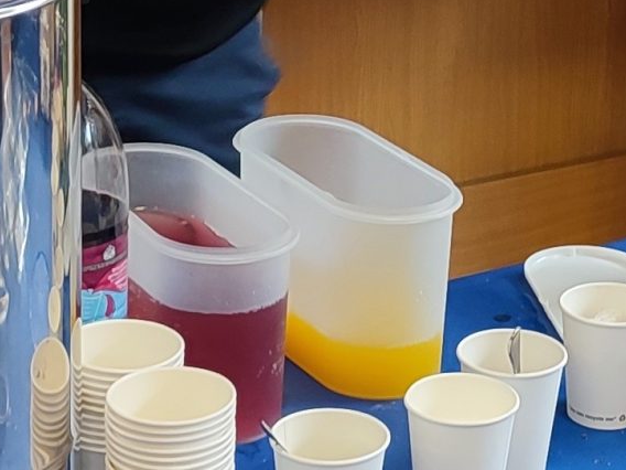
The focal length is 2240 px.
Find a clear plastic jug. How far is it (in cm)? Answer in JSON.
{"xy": [214, 274], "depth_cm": 145.5}
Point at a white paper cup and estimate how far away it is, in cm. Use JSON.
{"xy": [608, 351], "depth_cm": 149.7}
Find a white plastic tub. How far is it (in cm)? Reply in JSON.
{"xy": [357, 249], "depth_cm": 151.1}
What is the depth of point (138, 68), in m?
1.855
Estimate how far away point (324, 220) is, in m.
1.524
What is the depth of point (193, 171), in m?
1.587
